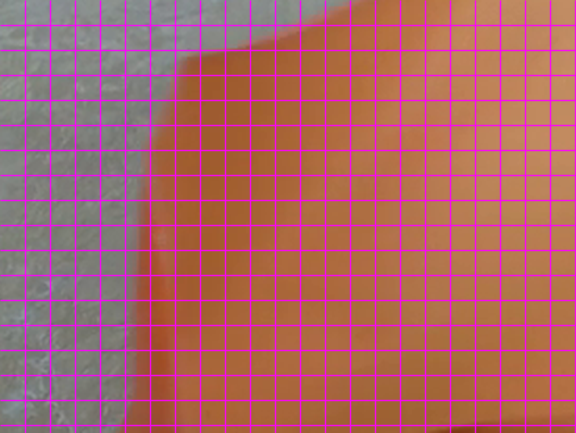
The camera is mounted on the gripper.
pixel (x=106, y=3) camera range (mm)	364
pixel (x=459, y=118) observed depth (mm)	91
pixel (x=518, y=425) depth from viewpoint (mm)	104
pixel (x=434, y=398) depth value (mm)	100
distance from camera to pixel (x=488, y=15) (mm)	89
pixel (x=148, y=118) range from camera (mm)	326
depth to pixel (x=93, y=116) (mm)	323
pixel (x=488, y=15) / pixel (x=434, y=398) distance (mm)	44
